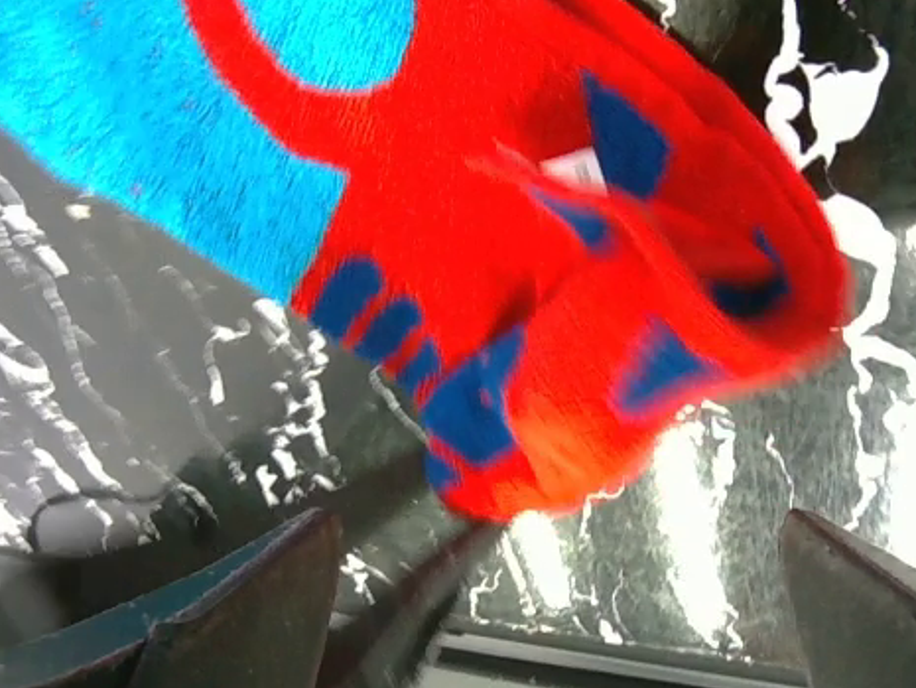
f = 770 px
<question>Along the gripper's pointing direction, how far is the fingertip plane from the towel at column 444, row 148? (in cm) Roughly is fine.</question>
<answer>9 cm</answer>
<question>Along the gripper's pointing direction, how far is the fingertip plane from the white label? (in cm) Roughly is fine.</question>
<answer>7 cm</answer>
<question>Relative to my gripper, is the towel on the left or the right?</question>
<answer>left</answer>
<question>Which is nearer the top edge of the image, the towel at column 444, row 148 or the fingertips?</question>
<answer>the towel at column 444, row 148</answer>
